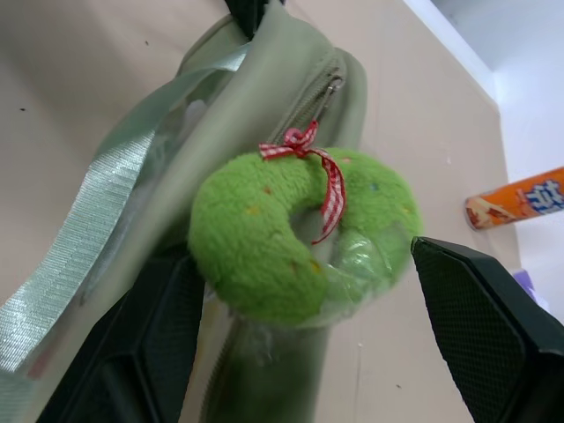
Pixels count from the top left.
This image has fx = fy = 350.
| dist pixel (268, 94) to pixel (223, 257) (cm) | 5.9 |
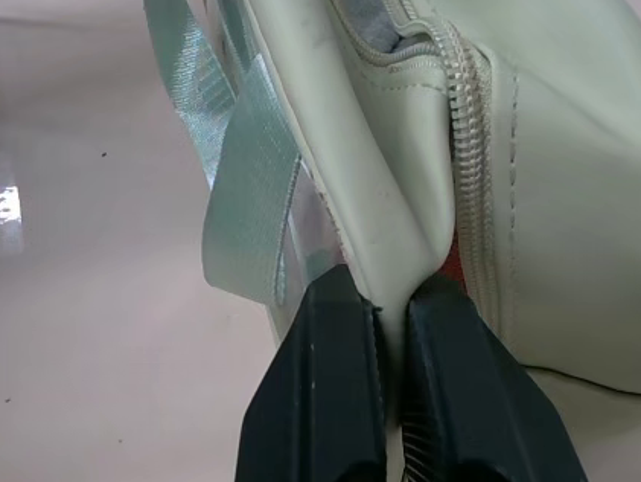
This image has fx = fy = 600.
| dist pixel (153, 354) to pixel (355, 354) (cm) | 17.7 |
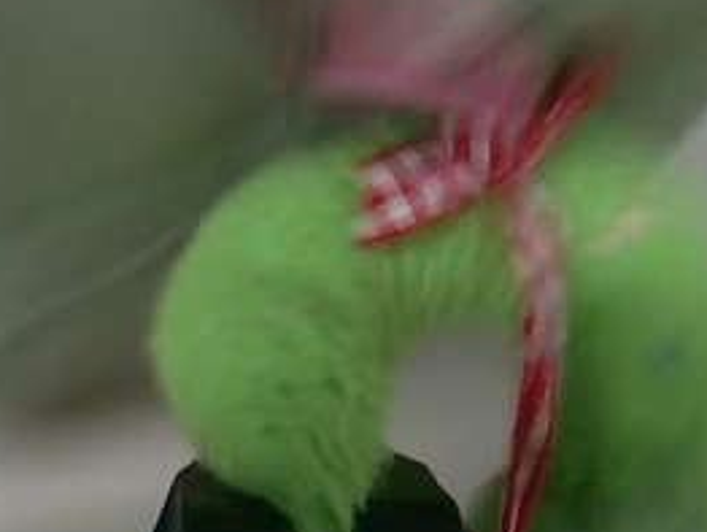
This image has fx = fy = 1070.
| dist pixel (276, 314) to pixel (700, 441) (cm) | 3.7 |
